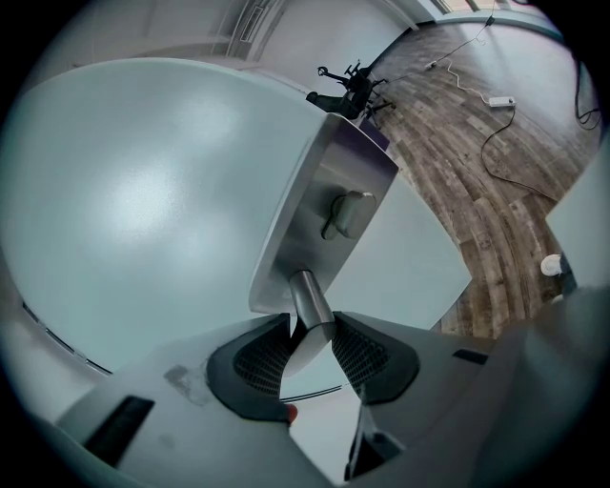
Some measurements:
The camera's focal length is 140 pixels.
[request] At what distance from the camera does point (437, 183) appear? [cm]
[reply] About 86.4cm from the camera.
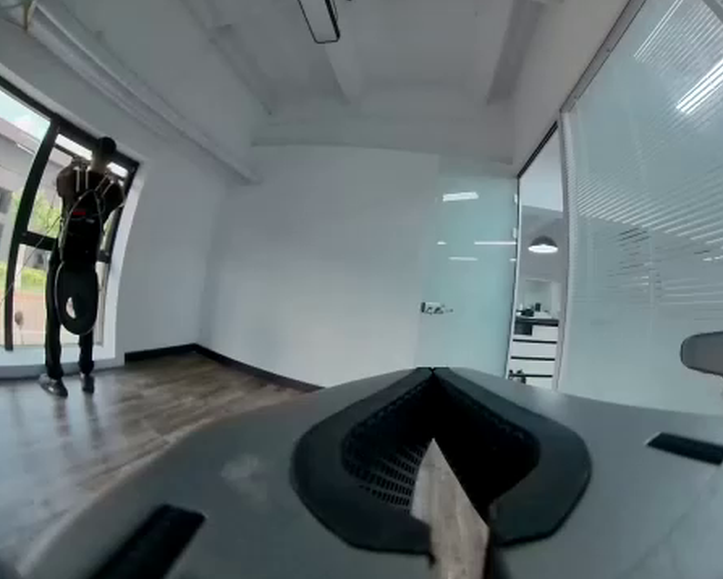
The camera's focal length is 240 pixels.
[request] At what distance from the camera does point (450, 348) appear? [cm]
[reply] About 201.3cm from the camera.
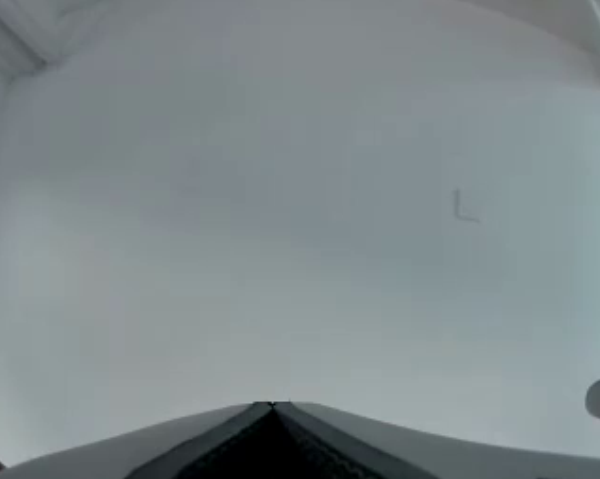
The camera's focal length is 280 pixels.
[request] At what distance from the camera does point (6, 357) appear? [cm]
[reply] About 72.3cm from the camera.
